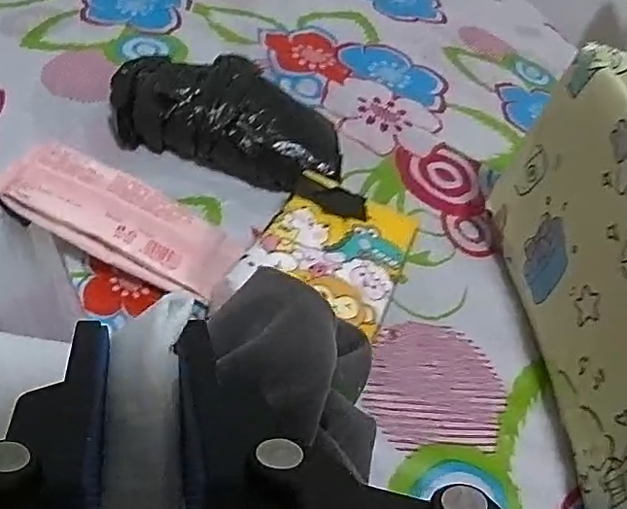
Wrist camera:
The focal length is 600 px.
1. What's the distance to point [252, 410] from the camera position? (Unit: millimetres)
96
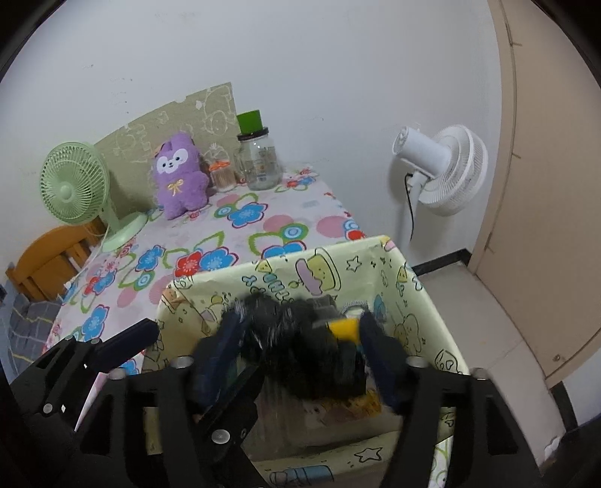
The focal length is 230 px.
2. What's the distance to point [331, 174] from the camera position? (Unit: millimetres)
689
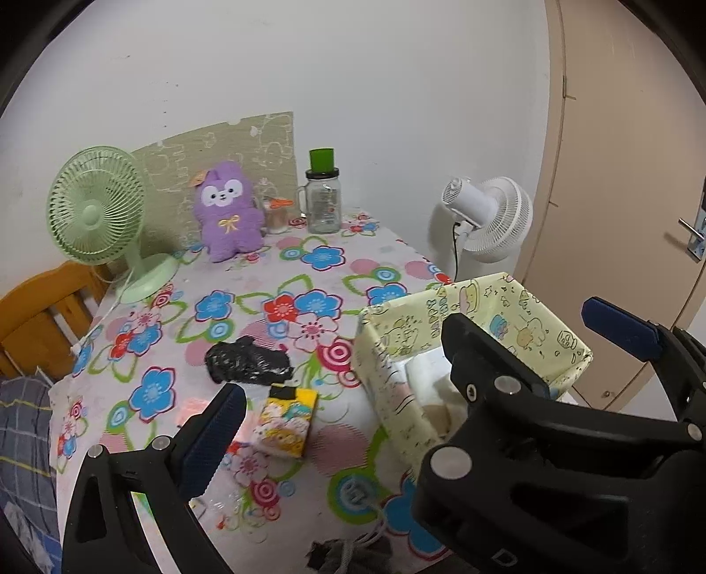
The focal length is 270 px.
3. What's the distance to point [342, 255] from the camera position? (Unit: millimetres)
519
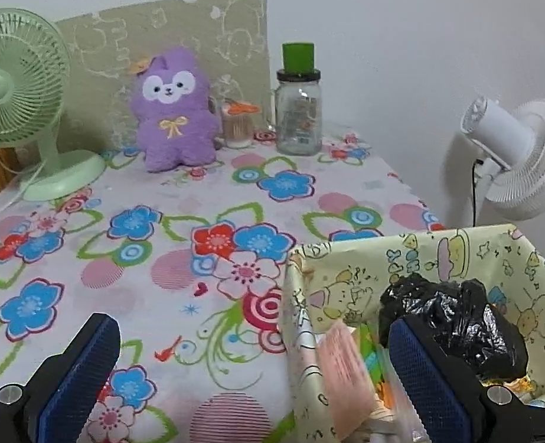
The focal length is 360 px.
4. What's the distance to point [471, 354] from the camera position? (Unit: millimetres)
178
